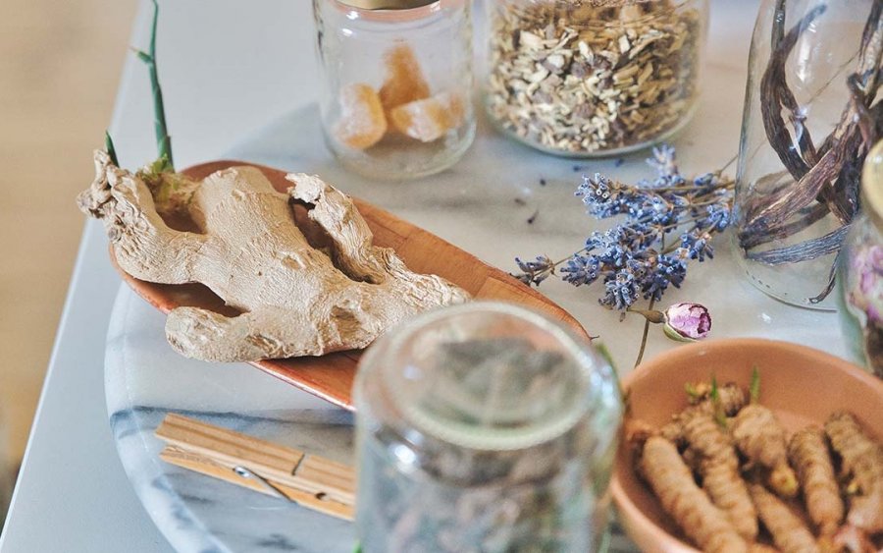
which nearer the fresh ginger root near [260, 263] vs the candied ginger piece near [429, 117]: the fresh ginger root
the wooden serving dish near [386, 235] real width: 6.9 centimetres
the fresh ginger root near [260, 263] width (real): 6.4 centimetres
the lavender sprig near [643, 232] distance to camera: 59.0 centimetres
